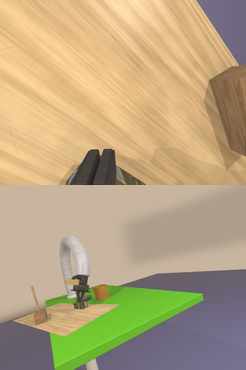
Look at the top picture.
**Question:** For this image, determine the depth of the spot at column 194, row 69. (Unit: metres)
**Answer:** about 0.169 m

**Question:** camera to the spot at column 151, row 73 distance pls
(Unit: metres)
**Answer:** about 0.155 m

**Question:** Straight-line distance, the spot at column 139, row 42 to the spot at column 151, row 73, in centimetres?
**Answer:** about 3.6 cm

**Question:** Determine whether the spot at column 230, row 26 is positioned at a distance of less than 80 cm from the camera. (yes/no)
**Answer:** no

